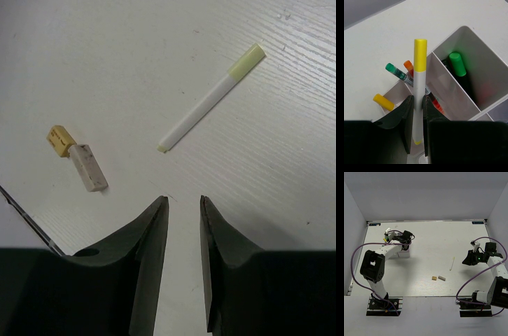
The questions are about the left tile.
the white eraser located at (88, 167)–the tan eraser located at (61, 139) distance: 5.4 centimeters.
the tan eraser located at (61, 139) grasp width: 2.4 centimeters.
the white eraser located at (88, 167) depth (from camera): 29.1 centimeters.
